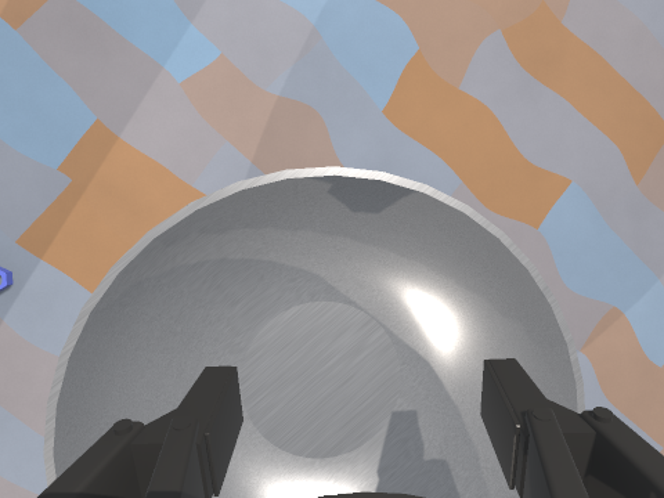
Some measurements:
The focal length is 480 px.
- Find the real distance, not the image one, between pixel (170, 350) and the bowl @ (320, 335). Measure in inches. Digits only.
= 2.7
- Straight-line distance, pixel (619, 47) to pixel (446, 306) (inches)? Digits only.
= 6.4
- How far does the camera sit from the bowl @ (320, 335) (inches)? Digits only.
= 9.2
